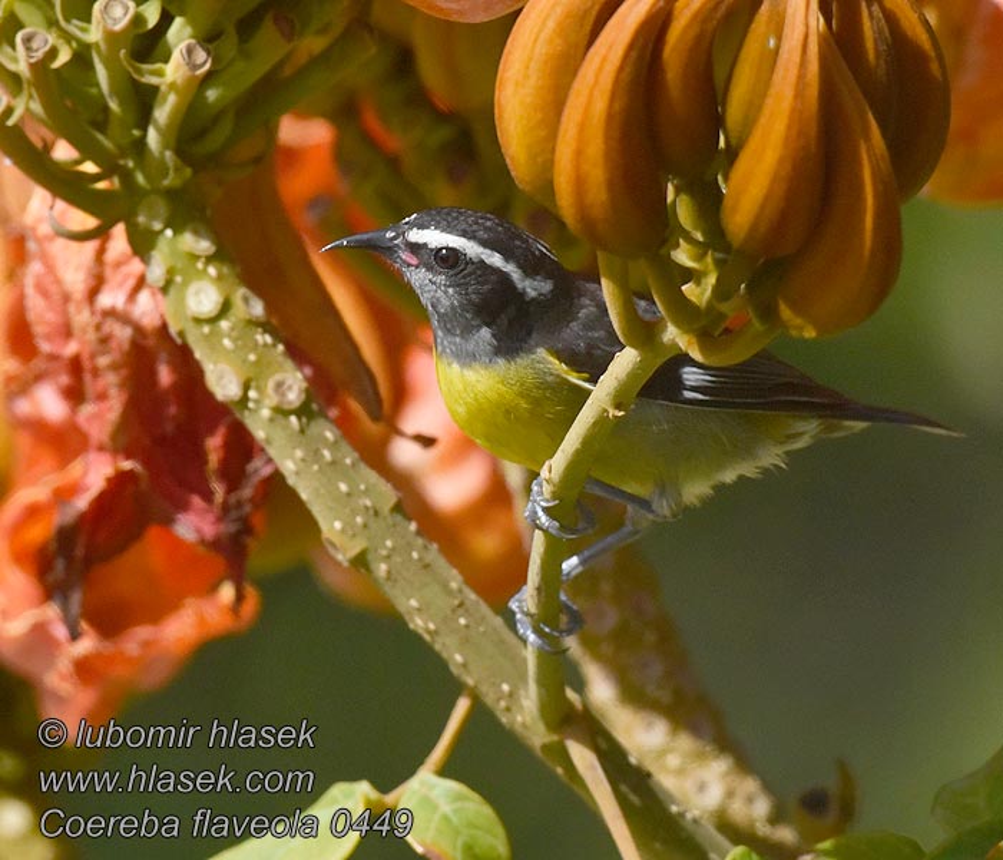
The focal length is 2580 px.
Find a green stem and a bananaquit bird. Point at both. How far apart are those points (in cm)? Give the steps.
Green stem: pixel (376, 515), depth ≈ 39.0 cm
Bananaquit bird: pixel (556, 363), depth ≈ 46.2 cm
Difference in the image plane ≈ 3.8 cm
Depth difference = 46.2 − 39.0 = 7.2 cm
Straight-line distance = √(difference in the image plane² + depth difference²) = √(3.8² + 7.2²) = 8.1 cm
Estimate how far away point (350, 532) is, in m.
0.39
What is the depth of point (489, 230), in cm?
43.8
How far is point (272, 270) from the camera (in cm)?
43.0
